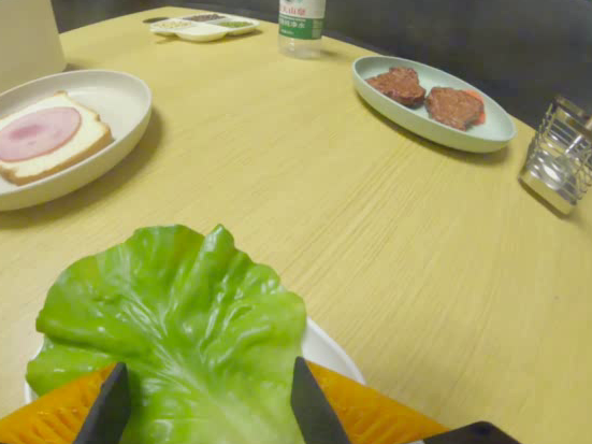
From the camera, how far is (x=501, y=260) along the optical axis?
0.213 metres

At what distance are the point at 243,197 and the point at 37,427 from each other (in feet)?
0.589

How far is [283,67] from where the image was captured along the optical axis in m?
0.377

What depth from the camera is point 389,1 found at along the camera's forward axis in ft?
1.498

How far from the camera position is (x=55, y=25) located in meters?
0.256

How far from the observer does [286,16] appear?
0.353m

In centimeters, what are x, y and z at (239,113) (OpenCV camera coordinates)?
(-4.5, -10.8, 28.8)

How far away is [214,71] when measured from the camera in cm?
35.0

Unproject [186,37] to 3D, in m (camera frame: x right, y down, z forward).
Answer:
(-0.136, -0.301, 0.413)

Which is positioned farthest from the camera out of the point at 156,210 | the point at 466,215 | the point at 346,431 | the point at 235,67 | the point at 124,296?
the point at 235,67

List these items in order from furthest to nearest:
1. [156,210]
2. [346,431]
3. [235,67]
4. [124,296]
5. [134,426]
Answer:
[235,67]
[156,210]
[124,296]
[134,426]
[346,431]

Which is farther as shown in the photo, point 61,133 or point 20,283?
point 61,133

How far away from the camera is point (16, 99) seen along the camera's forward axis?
9.05 inches

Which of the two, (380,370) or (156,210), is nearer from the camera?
(380,370)

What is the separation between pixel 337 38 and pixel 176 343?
62.9cm

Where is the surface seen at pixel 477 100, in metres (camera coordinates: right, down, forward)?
(0.217, -0.158, 0.344)

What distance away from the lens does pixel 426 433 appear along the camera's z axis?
8.2 centimetres

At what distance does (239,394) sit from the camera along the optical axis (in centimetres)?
12.5

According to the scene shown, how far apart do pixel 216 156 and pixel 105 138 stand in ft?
0.261

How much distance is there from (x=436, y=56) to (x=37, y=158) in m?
0.569

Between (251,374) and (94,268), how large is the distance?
9.0 cm

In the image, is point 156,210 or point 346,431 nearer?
point 346,431

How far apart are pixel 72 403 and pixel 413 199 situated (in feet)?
0.771
